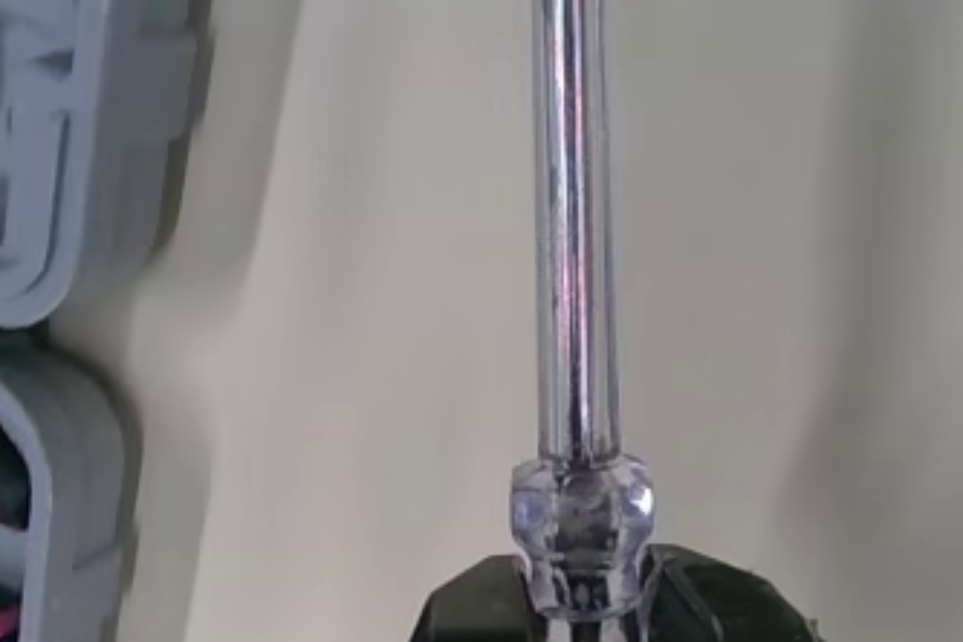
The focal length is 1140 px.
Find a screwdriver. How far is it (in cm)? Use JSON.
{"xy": [582, 507], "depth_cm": 9.3}
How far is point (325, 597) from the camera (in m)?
0.161
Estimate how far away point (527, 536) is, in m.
0.095
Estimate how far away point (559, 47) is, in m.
0.089
